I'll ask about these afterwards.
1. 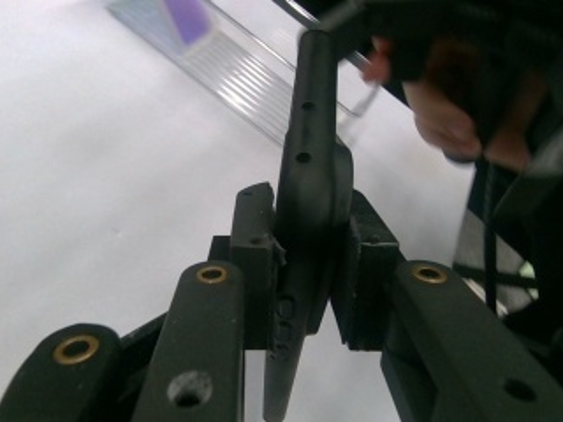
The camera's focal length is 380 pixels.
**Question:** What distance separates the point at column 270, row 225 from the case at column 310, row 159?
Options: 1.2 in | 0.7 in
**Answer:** 0.7 in

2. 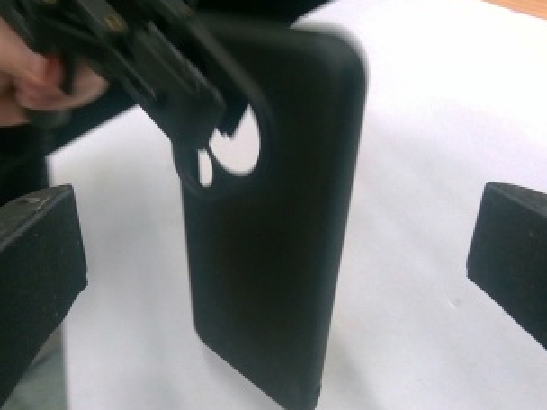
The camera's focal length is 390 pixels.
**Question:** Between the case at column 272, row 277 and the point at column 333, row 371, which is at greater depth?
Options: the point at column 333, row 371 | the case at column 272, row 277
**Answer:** the point at column 333, row 371

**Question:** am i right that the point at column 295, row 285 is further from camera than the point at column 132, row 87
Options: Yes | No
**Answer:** Yes

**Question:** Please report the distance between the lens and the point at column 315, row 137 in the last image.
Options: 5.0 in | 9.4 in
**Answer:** 5.0 in

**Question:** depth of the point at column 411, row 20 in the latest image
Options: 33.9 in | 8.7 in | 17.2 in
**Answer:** 17.2 in

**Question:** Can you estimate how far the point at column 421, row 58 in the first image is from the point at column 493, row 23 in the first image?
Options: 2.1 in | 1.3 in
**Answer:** 1.3 in

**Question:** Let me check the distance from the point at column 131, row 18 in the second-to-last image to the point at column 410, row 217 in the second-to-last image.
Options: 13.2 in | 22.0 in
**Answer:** 13.2 in

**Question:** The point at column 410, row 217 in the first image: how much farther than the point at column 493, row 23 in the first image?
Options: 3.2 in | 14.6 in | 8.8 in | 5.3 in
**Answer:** 8.8 in

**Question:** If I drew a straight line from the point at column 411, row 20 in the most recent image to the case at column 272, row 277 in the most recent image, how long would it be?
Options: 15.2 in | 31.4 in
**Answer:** 15.2 in

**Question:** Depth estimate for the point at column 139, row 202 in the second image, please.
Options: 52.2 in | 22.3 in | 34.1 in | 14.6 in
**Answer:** 14.6 in

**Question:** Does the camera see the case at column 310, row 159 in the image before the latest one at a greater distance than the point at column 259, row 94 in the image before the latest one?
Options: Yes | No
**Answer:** No

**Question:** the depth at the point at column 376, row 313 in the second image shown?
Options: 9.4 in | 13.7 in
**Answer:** 9.4 in

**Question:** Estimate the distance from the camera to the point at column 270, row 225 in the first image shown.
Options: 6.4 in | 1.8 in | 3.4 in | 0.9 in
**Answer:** 3.4 in

